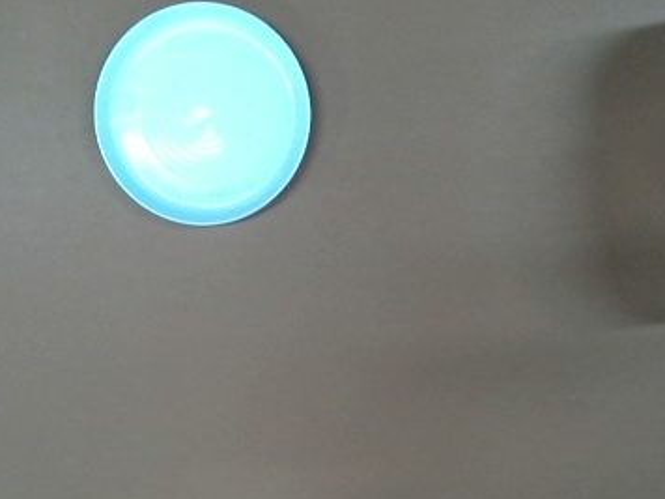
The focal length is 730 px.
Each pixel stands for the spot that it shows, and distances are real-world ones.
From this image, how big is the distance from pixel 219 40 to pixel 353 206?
18.3 centimetres

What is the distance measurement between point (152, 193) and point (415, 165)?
23.2cm

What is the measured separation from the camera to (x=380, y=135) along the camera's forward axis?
0.644m

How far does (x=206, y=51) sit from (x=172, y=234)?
0.527ft

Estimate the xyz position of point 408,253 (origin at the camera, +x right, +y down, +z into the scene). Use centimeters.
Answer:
(6.7, 0.4, 65.3)

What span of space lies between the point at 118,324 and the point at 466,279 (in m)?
0.318

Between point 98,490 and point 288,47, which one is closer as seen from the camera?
point 288,47

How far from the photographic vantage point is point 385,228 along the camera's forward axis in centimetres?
65.1

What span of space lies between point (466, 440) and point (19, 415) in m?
0.420

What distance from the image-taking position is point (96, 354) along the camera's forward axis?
2.147ft

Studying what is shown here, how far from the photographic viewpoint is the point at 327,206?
0.648 meters

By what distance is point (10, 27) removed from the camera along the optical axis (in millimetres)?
630

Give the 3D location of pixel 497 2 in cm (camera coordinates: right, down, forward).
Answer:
(13.9, -20.8, 63.7)

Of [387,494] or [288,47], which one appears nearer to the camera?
[288,47]

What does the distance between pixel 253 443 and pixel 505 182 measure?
33.0 cm

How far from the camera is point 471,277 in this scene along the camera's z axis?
0.656 meters

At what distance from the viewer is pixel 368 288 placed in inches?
25.78

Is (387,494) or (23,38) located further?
(387,494)

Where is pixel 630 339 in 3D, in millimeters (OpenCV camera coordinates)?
(270, 82, 663)

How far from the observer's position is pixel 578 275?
0.658 meters

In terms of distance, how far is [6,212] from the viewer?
64.2cm
